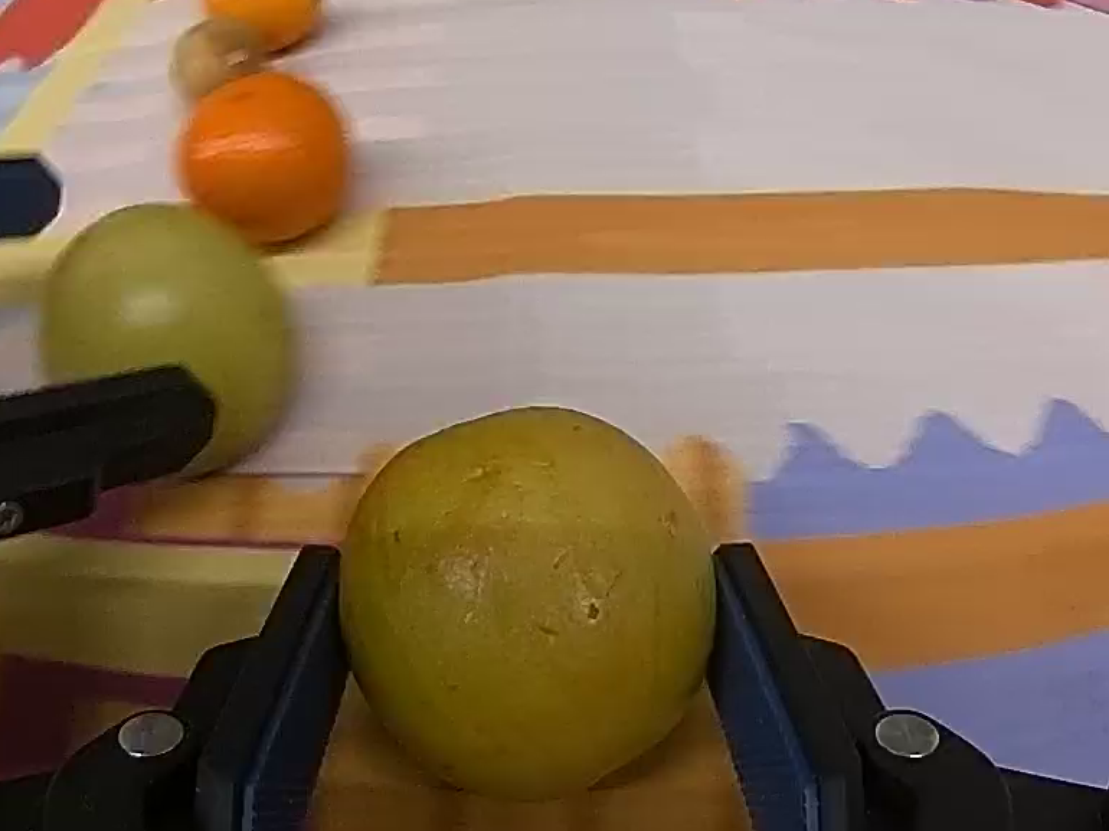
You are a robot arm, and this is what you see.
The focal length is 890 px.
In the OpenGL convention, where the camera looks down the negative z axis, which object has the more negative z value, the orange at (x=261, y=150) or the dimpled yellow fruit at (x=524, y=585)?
the orange

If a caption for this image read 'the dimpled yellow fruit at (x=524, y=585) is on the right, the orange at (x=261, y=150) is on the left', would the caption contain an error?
no

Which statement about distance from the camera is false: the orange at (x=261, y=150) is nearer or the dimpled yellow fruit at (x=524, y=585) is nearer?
the orange is nearer

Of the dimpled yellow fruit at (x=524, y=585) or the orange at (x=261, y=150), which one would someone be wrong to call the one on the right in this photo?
the orange

